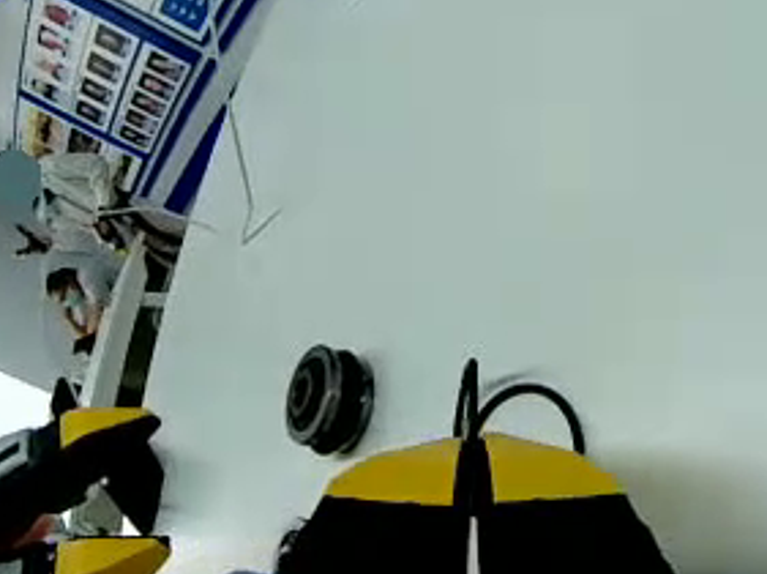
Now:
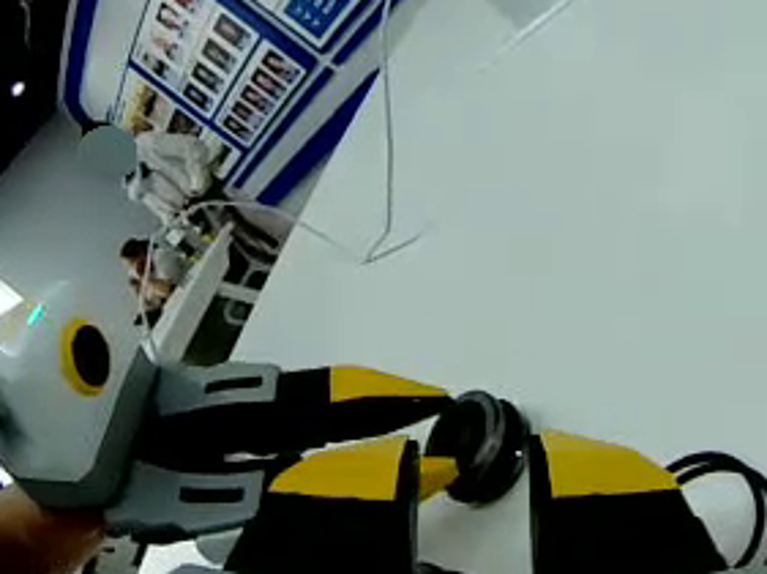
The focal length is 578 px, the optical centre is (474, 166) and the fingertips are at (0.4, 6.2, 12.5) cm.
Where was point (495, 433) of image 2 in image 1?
[333, 385]
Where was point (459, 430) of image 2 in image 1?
[304, 390]
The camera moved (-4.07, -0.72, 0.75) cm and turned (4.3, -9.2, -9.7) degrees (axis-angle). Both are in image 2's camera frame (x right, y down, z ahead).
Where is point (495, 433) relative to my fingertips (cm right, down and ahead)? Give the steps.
Same point in image 1: (333, 385)
Lens distortion: too large to triangulate
Depth ≈ 19.0 cm
Right of the camera ≈ 0.7 cm
Down from the camera ≈ 9.5 cm
From the fingertips = (right, down, depth) - fingertips = (0.7, 9.5, 19.0) - (0.4, 6.2, 12.5) = (0.3, 3.3, 6.5) cm
Would closing now pinch that exact spot? no
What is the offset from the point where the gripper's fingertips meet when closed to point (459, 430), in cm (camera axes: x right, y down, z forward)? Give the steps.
Same point in image 1: (304, 390)
Lens distortion: too large to triangulate
Depth ≈ 20.0 cm
Right of the camera ≈ -0.6 cm
Down from the camera ≈ 9.9 cm
From the fingertips = (right, down, depth) - fingertips = (-0.6, 9.9, 20.0) - (0.4, 6.2, 12.5) = (-1.0, 3.7, 7.5) cm
Would closing now pinch that exact spot? no
